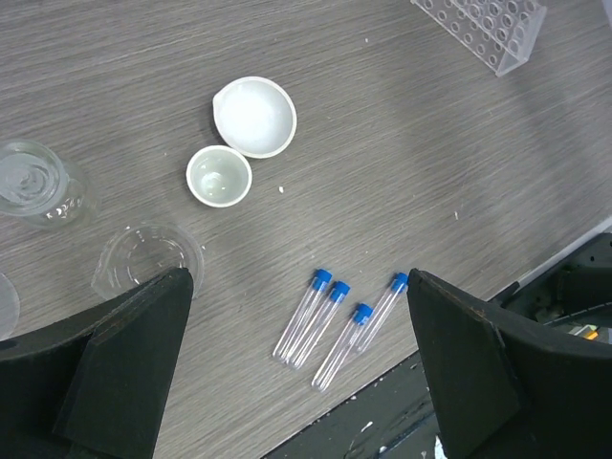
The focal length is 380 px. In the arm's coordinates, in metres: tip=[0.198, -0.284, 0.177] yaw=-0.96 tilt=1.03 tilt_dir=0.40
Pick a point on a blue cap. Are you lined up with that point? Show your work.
Blue cap: pixel (364, 311)
Spot straight below the gripper: (231, 275)
Gap right in the image ≈ 0.115 m
Gap up in the image ≈ -0.031 m
Image right, in the arm's axes = (cos(yaw), sin(yaw)) = (cos(-0.96), sin(-0.96)) = (0.574, -0.819)
Image up, in the arm's axes = (-sin(yaw), cos(yaw)) = (0.819, 0.574)
Move = gap right × image right + gap up × image up = 0.115 × (0.574, -0.819) + (-0.031) × (0.819, 0.574) = (0.041, -0.112) m
Goal = tip + move = (0.198, -0.284) + (0.041, -0.112) = (0.239, -0.396) m
Length of the move = √(0.041² + (-0.112)²) = 0.119 m
Lined up (within 0.02 m)? 0.119 ≥ 0.02, so no
